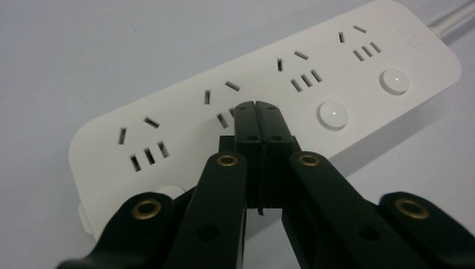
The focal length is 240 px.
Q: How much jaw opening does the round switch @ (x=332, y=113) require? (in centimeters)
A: approx. 1.5 centimeters
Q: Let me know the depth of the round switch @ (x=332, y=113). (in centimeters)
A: approx. 11.7 centimeters
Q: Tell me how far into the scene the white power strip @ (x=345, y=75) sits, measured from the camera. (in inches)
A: approx. 5.0 inches
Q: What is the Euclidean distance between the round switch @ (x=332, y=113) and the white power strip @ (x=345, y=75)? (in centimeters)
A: approx. 2.6 centimeters
